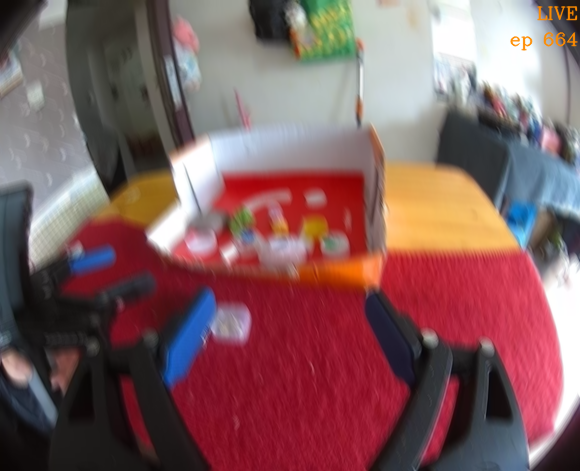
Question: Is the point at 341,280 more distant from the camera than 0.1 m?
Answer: Yes

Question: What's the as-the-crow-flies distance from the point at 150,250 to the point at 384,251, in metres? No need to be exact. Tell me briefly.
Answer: It comes to 0.33 m.

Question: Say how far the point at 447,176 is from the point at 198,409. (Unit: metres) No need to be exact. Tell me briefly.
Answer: roughly 0.56 m

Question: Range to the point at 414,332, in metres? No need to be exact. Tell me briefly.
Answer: About 0.07 m.

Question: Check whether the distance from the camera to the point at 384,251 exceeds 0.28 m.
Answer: No

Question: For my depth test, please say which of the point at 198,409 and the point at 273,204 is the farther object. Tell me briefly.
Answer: I think the point at 273,204.

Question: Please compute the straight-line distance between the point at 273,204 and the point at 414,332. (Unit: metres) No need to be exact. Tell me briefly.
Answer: It comes to 0.30 m.

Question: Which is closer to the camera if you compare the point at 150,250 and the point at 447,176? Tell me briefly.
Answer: The point at 150,250 is closer.

